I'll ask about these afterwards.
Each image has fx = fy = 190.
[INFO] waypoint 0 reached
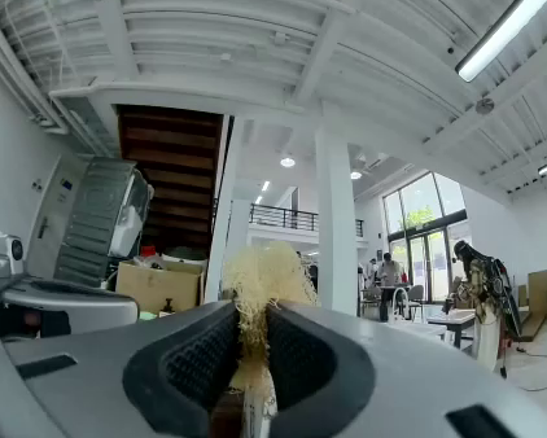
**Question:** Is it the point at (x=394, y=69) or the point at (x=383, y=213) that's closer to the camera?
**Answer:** the point at (x=394, y=69)

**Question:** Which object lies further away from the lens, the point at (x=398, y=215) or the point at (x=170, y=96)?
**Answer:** the point at (x=398, y=215)

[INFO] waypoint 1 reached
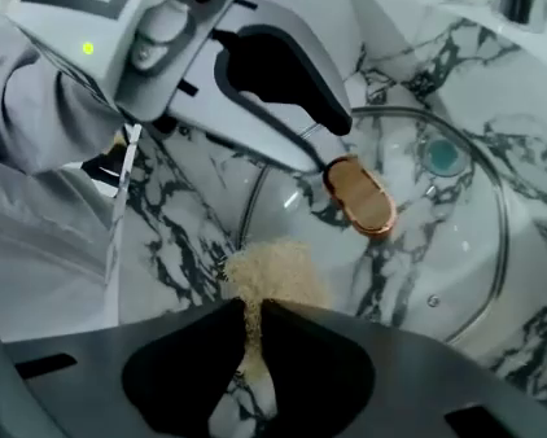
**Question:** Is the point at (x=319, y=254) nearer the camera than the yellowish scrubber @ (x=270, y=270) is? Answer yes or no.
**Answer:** no

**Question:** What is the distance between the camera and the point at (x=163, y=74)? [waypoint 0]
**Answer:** 1.54 metres

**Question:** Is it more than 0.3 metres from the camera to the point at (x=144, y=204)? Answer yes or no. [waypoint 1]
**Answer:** no

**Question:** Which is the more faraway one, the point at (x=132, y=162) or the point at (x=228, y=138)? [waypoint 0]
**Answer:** the point at (x=228, y=138)

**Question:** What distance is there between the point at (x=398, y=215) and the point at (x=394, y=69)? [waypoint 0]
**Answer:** 4.54 metres

